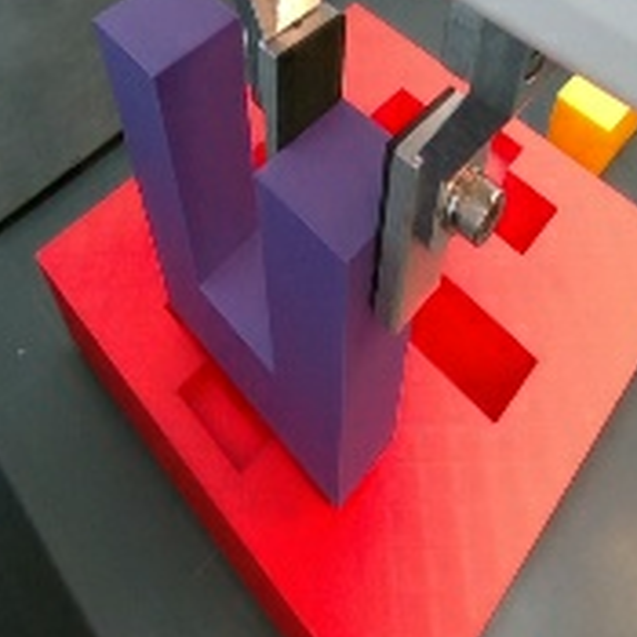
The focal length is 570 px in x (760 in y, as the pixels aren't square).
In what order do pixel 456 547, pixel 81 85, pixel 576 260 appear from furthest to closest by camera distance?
pixel 81 85 → pixel 576 260 → pixel 456 547

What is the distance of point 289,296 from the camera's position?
0.502 feet

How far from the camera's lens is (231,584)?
0.253m

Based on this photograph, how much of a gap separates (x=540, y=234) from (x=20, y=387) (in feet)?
0.903

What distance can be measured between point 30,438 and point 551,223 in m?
0.275

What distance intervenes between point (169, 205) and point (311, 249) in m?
0.079

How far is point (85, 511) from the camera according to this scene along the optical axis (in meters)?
0.269

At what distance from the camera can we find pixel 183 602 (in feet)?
0.817

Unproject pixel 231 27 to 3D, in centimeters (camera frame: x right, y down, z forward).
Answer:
(-2.5, -6.3, 16.8)

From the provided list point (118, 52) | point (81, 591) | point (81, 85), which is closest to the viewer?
point (118, 52)

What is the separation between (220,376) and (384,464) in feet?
0.338

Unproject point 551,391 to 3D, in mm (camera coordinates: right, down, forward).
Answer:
(98, 23, 240)

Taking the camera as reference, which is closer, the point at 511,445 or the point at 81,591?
the point at 511,445

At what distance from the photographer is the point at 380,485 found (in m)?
0.220

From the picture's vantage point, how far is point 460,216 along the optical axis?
116 mm

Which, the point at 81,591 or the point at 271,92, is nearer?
the point at 271,92

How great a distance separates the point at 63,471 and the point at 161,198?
0.141 meters

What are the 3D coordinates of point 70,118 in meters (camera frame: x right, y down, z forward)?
(-0.160, -0.097, 0.370)

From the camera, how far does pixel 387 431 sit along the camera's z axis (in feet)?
0.661

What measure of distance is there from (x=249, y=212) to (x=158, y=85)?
0.060 metres

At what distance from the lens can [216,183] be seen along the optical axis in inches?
7.55

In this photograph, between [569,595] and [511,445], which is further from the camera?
[569,595]

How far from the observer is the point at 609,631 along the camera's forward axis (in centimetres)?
24.5
